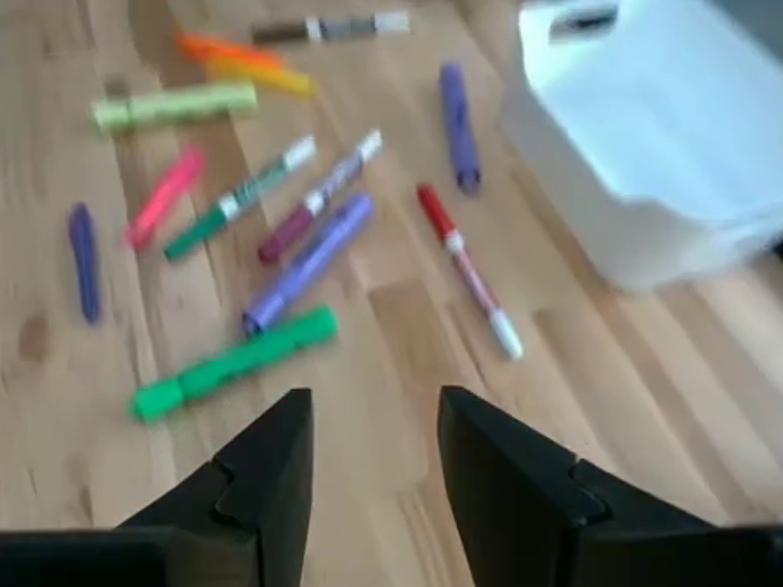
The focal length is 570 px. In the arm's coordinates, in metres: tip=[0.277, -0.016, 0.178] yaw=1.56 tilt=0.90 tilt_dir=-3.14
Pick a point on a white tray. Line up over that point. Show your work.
White tray: pixel (702, 141)
Going straight down, the gripper lands at: (356, 554)
Offset right in the image ≈ 0.251 m
Offset up in the image ≈ 0.271 m
Image right, in the arm's axes = (cos(yaw), sin(yaw)) = (cos(1.56), sin(1.56)) = (0.011, 1.000)
Image up, in the arm's axes = (-sin(yaw), cos(yaw)) = (-1.000, 0.011)
Move = offset right * image right + offset up * image up = 0.251 * (0.011, 1.000) + 0.271 * (-1.000, 0.011) = (-0.268, 0.254) m
New position = tip + move = (0.277, -0.016) + (-0.268, 0.254) = (0.009, 0.238) m
Length of the move = sqrt((-0.268)^2 + 0.254^2) = 0.369 m
Lined up before the move (within 0.02 m)? 0.369 >= 0.02, so no
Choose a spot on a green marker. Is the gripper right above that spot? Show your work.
Green marker: pixel (235, 363)
Going straight down, the gripper lands at: (356, 554)
Offset right in the image ≈ -0.065 m
Offset up in the image ≈ 0.095 m
Image right, in the arm's axes = (cos(yaw), sin(yaw)) = (cos(1.56), sin(1.56)) = (0.011, 1.000)
Image up, in the arm's axes = (-sin(yaw), cos(yaw)) = (-1.000, 0.011)
Move = offset right * image right + offset up * image up = -0.065 * (0.011, 1.000) + 0.095 * (-1.000, 0.011) = (-0.096, -0.064) m
New position = tip + move = (0.277, -0.016) + (-0.096, -0.064) = (0.181, -0.080) m
Length of the move = sqrt((-0.096)^2 + (-0.064)^2) = 0.115 m
Lined up (within 0.02 m)? 0.115 >= 0.02, so no
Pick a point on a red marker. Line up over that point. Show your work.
Red marker: pixel (467, 270)
Going straight down, the gripper lands at: (356, 554)
Offset right in the image ≈ 0.074 m
Offset up in the image ≈ 0.168 m
Image right, in the arm's axes = (cos(yaw), sin(yaw)) = (cos(1.56), sin(1.56)) = (0.011, 1.000)
Image up, in the arm's axes = (-sin(yaw), cos(yaw)) = (-1.000, 0.011)
Move = offset right * image right + offset up * image up = 0.074 * (0.011, 1.000) + 0.168 * (-1.000, 0.011) = (-0.167, 0.076) m
New position = tip + move = (0.277, -0.016) + (-0.167, 0.076) = (0.110, 0.060) m
Length of the move = sqrt((-0.167)^2 + 0.076^2) = 0.183 m
Lined up before the move (within 0.02 m)? 0.183 >= 0.02, so no
